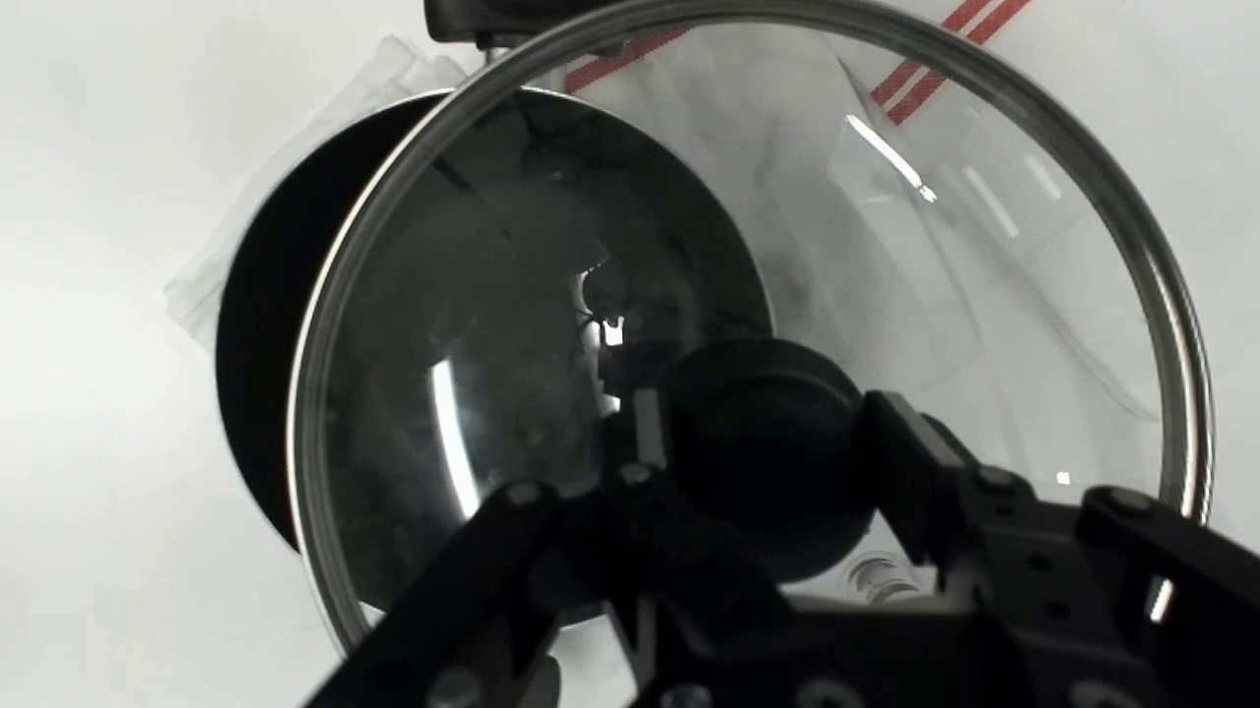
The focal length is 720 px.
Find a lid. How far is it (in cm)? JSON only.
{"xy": [912, 266], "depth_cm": 41.5}
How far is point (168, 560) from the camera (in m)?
0.428
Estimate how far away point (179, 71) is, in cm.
38.3
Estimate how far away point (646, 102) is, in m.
0.393
